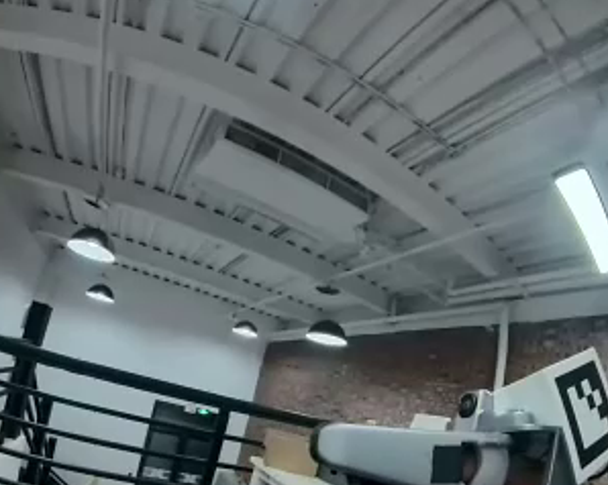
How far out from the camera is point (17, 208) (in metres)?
3.15

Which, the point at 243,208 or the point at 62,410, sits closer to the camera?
the point at 243,208

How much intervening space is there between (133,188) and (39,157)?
45.29 inches

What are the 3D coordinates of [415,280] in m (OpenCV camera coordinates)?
(1.304, 0.394, 3.747)

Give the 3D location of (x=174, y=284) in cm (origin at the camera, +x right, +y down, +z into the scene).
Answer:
(-271.5, 80.4, 617.6)

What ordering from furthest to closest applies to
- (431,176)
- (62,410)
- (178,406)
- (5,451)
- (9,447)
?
(178,406), (62,410), (431,176), (9,447), (5,451)

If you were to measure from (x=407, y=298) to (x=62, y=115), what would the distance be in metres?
4.88

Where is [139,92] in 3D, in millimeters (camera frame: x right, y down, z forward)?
(-1168, -1252, 2213)

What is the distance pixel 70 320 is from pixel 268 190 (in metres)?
4.97

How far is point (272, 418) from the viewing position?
168.2cm

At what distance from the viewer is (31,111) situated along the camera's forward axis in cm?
221.2

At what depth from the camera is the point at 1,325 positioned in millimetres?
3151

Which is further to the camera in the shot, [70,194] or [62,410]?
[62,410]

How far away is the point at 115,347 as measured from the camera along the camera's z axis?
16.452 feet

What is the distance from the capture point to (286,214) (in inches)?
116.08

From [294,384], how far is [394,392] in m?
2.48

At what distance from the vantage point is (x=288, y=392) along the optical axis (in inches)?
233.35

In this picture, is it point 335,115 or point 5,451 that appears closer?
point 5,451

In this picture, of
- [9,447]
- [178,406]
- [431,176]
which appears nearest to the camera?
[9,447]

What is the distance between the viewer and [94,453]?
413.1 centimetres

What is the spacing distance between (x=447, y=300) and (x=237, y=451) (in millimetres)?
5876

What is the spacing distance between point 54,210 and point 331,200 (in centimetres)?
421.2

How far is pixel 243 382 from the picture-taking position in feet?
20.74
